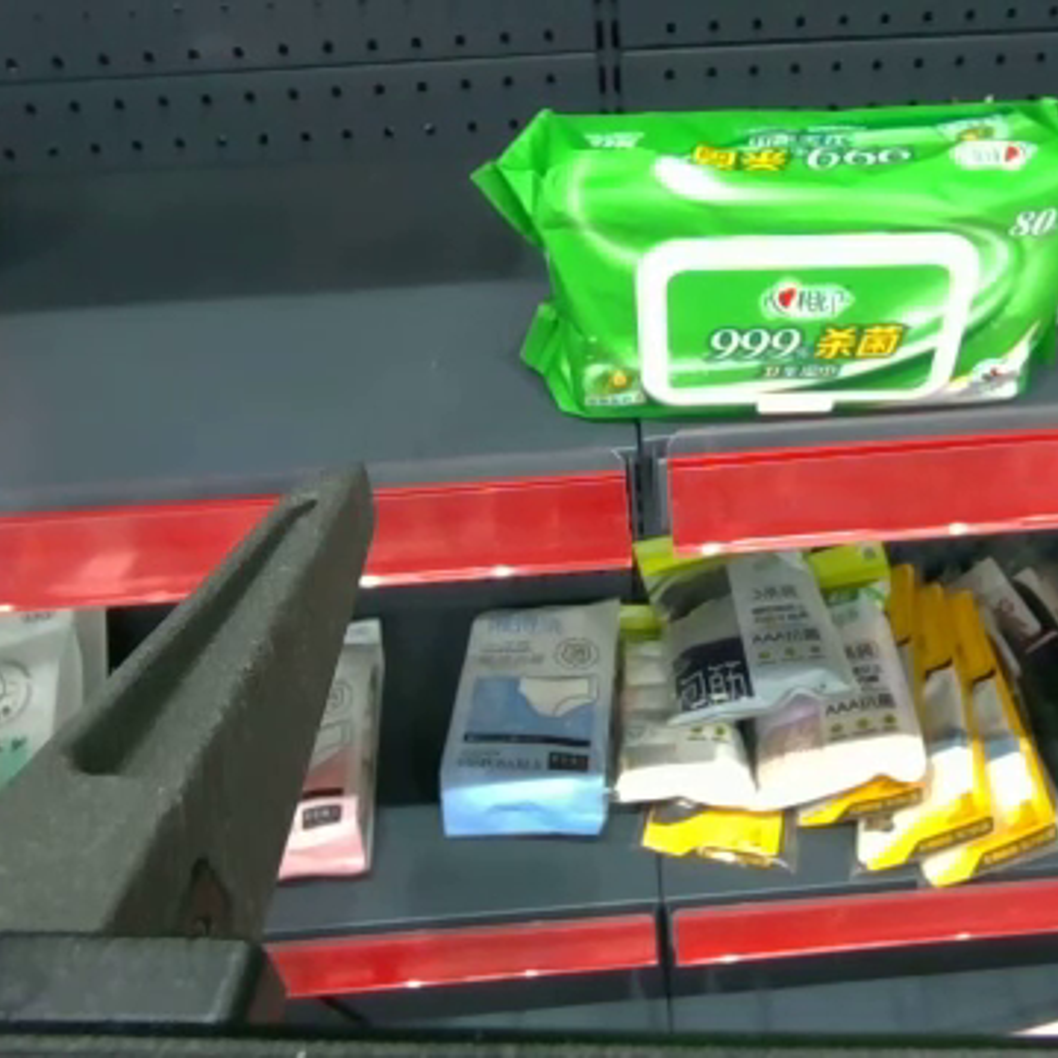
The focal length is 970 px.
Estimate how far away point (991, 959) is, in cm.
65.7
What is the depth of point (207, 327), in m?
0.42
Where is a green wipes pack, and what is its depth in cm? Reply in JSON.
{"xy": [815, 260], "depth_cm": 27.2}
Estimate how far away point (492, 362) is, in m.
0.39
